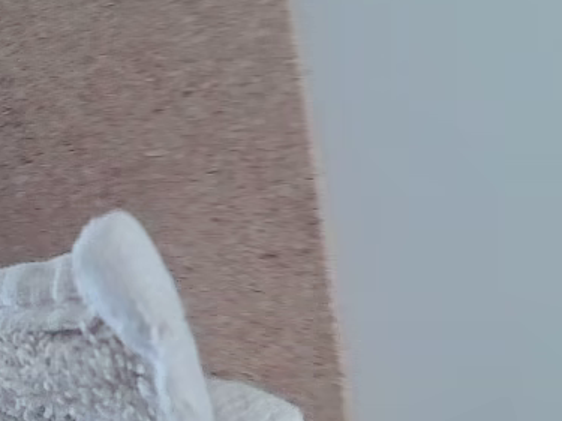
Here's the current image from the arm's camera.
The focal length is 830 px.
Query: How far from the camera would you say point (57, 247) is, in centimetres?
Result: ~15.8 cm.
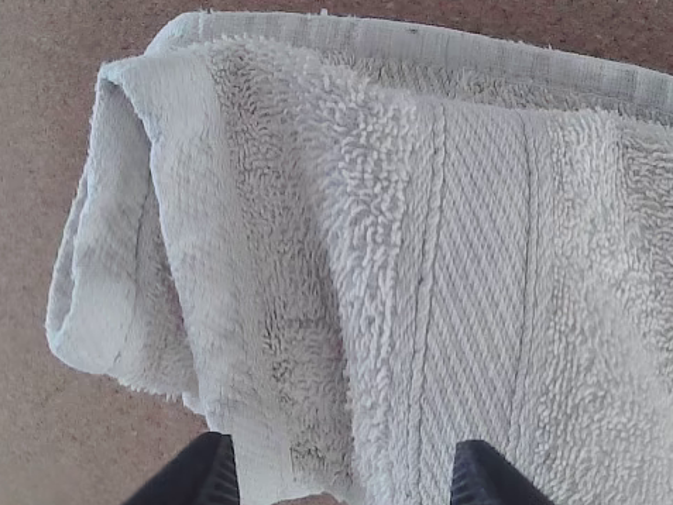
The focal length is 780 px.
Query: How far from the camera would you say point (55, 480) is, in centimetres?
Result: ~24.8 cm.
